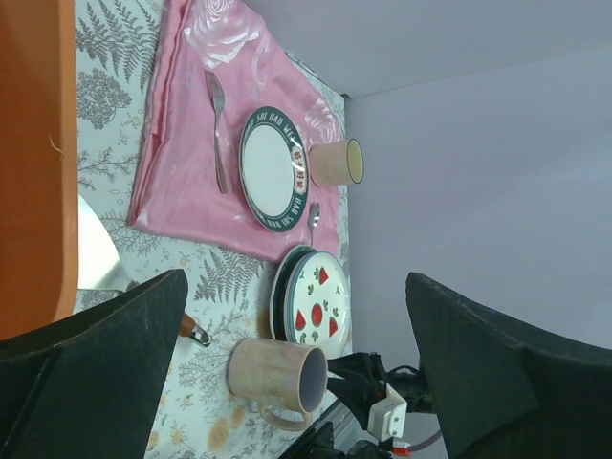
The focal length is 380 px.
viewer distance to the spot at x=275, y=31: 63.9cm
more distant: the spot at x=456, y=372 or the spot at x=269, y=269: The spot at x=269, y=269
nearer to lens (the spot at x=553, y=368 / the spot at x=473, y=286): The spot at x=553, y=368
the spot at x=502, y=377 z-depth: 7.9cm
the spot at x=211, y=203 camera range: 49.4cm
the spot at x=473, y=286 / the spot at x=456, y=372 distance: 80.8cm
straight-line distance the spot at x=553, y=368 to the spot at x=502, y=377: 1.7cm
